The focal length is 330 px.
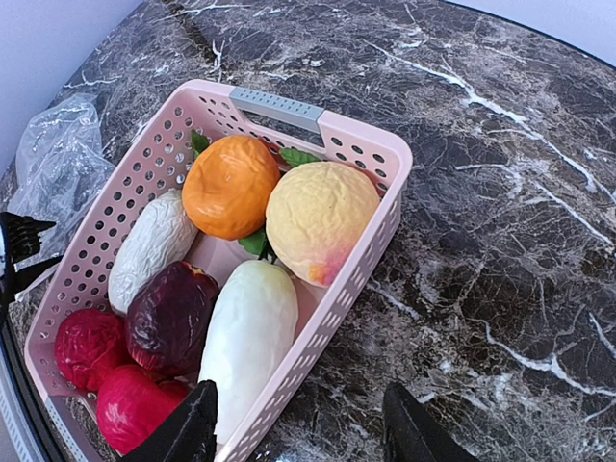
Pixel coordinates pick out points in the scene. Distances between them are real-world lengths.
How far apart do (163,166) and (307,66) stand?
188 mm

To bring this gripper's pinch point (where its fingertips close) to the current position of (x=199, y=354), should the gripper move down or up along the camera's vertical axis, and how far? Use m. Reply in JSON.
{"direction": "down", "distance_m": 0.034}

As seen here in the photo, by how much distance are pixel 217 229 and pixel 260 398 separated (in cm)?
12.6

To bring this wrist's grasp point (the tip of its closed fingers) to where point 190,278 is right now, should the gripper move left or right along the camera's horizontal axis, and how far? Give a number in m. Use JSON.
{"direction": "left", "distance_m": 0.074}

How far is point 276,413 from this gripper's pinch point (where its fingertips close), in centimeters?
13.3

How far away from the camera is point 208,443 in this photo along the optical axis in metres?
0.082

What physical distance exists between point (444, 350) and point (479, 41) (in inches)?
12.10

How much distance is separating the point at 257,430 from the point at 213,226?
0.140m

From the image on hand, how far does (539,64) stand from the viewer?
9.60 inches

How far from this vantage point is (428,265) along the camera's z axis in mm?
221

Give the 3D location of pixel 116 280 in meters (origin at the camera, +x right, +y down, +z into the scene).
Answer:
(-0.154, 0.041, 0.248)

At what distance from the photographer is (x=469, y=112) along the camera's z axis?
0.252 m

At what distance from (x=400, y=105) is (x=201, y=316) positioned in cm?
24.2

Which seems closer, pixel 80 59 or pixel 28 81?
pixel 28 81

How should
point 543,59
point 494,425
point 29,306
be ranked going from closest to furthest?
point 494,425 < point 543,59 < point 29,306

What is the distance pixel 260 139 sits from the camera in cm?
26.4

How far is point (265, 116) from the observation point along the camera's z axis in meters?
0.222

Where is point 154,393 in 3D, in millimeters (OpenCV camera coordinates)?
(-99, 110, 192)

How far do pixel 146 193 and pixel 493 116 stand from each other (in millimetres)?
313

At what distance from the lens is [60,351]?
0.211 m

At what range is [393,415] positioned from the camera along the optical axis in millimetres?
81

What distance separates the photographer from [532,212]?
20.6 centimetres

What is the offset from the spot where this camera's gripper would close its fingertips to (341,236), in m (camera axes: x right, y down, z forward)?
(0.022, -0.049, 0.082)

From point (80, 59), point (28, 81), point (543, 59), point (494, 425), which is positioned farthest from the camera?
point (80, 59)

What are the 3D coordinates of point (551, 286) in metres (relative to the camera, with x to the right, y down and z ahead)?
(0.179, 0.039, 0.185)

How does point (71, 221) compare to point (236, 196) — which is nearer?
point (236, 196)
